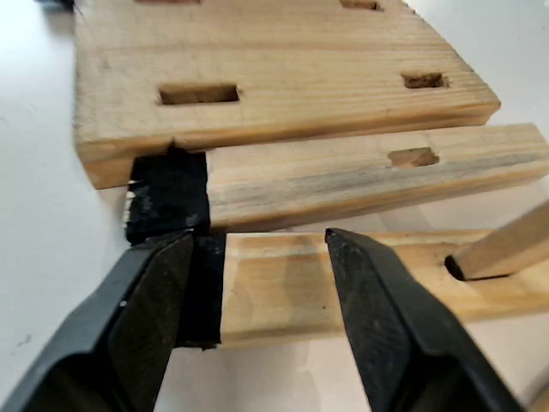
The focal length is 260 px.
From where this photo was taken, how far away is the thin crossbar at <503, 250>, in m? I'd say 0.097 m.
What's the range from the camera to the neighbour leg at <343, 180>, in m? Depth: 0.121 m.
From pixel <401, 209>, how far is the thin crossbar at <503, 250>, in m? I get 0.052 m.
